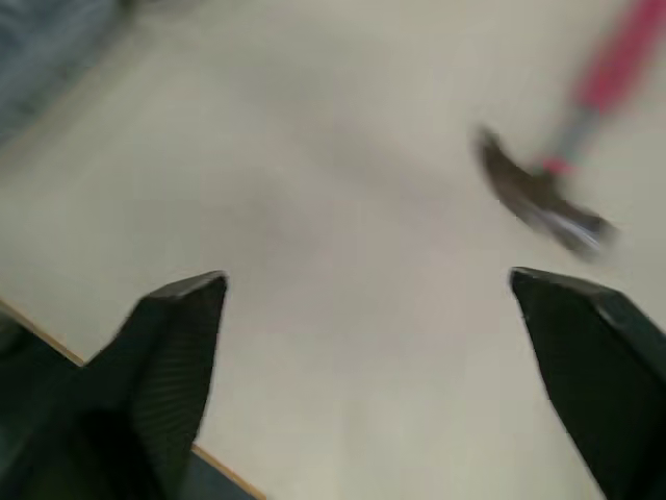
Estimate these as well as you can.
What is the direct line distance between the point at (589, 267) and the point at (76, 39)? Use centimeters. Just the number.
26.7
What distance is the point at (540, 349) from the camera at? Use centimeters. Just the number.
8.7
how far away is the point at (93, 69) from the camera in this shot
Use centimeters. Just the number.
20.3
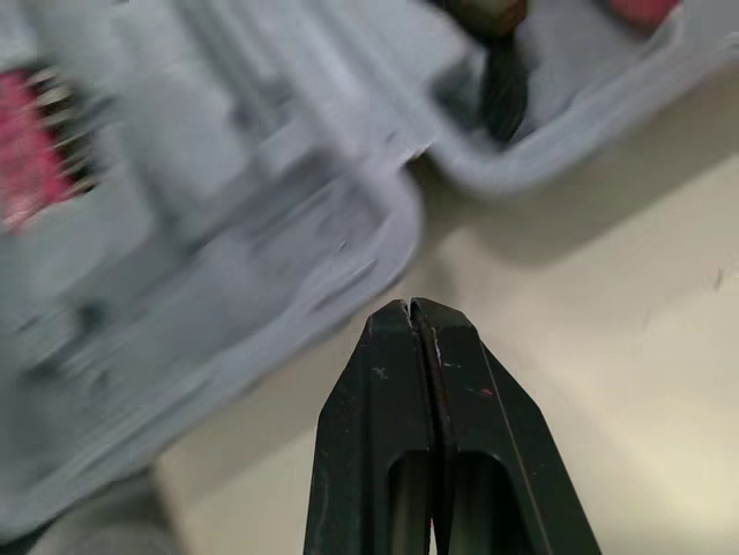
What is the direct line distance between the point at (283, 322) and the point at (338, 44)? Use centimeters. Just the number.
6.4
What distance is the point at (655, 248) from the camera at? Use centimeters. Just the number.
9.8
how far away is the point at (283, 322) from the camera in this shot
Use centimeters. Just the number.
9.3
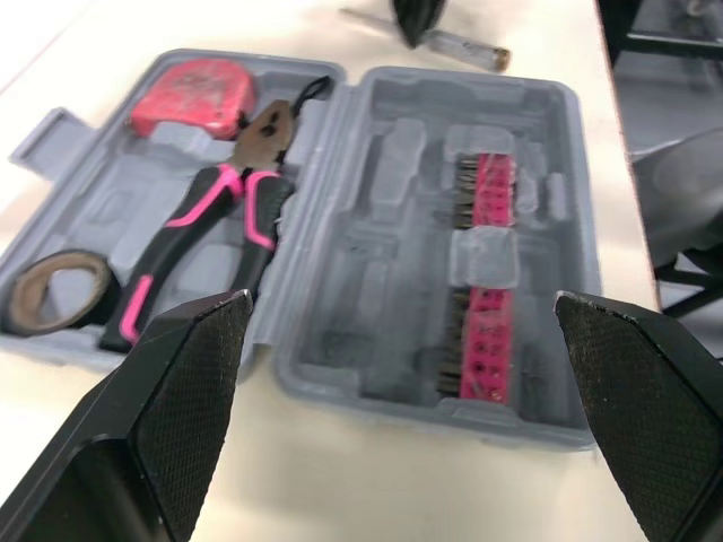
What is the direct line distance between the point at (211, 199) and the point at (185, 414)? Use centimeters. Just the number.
15.7
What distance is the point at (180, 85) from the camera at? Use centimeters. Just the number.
25.1
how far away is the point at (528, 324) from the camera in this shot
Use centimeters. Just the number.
17.7
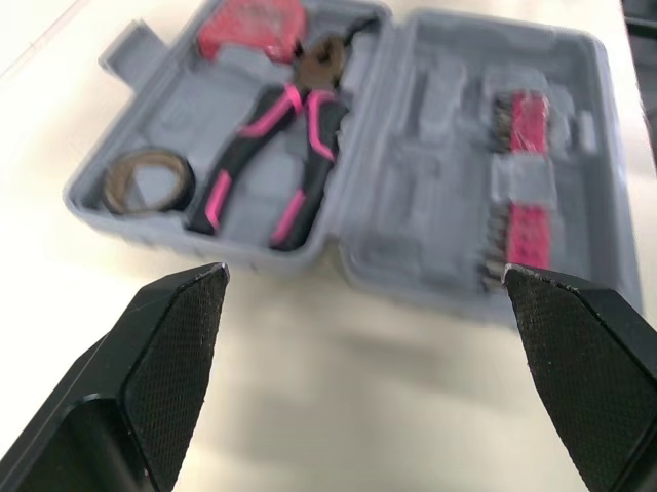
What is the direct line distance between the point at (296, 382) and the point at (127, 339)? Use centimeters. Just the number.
10.4
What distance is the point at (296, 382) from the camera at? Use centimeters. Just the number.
15.7
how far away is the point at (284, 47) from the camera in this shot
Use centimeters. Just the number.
23.7
